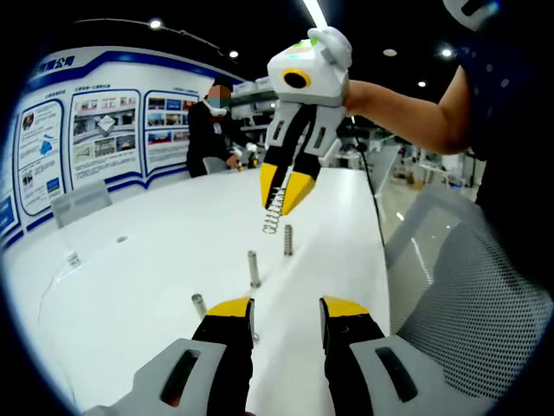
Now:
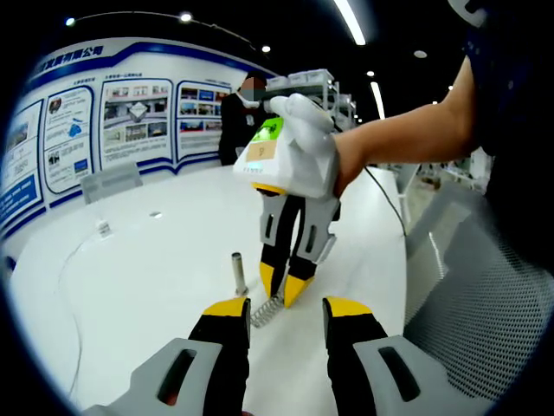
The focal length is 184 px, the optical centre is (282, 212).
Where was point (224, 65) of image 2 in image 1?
[192, 72]
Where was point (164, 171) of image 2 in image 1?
[135, 185]
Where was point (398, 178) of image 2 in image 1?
[371, 177]
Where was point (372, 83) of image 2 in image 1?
hidden
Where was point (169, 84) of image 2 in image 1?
[136, 95]
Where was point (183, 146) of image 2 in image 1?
[152, 159]
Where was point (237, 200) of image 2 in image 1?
[205, 217]
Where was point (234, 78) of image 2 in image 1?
[201, 85]
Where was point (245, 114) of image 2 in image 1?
[212, 123]
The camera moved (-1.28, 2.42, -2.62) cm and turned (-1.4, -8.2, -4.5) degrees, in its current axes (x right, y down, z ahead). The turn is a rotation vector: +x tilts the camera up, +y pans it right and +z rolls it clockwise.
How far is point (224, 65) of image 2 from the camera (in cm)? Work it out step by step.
In image 1: (192, 72)
Lens distortion: too large to triangulate
Estimated depth ≈ 207.4 cm
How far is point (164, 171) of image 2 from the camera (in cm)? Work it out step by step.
In image 1: (135, 185)
Lens distortion: too large to triangulate
Estimated depth ≈ 193.6 cm
